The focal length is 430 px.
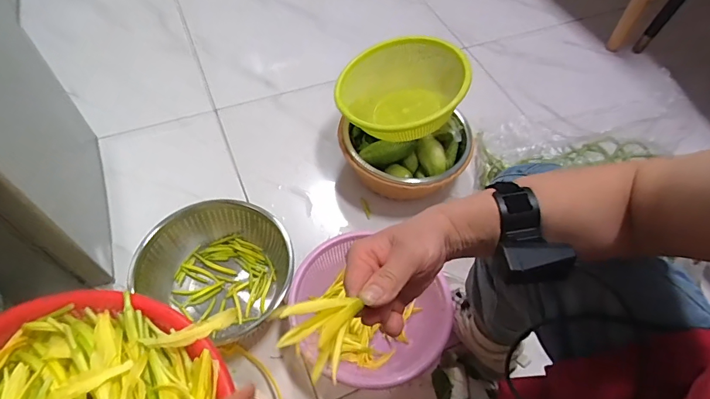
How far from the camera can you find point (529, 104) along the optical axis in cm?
115.9

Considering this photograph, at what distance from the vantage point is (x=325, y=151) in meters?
1.084

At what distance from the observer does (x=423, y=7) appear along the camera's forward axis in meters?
1.423

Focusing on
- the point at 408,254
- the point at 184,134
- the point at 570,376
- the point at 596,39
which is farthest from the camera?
the point at 596,39

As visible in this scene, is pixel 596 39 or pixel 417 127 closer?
pixel 417 127

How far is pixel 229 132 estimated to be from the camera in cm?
104.8

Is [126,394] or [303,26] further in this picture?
[303,26]

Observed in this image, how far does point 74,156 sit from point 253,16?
2.462ft

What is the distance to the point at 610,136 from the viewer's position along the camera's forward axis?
2.971ft

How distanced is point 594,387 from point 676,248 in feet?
0.520

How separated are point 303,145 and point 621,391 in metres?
0.842

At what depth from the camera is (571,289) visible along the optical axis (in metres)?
0.422

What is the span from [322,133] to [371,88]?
0.643ft

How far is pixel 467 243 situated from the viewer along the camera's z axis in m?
0.384

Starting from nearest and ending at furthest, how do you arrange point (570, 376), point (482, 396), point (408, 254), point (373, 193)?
point (408, 254)
point (570, 376)
point (482, 396)
point (373, 193)

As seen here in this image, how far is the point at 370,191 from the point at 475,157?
271 mm

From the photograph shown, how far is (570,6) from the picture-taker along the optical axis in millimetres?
1422

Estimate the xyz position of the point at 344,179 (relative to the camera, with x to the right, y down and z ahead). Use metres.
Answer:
(-0.024, -0.045, 0.988)

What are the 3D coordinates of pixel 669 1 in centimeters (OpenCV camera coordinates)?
(75.4, -47.6, 103.1)

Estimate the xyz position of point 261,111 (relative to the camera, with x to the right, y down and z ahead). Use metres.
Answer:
(-0.239, -0.226, 1.101)

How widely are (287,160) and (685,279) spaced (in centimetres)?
81.9

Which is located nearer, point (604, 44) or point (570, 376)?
point (570, 376)

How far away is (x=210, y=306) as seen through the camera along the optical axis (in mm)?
816
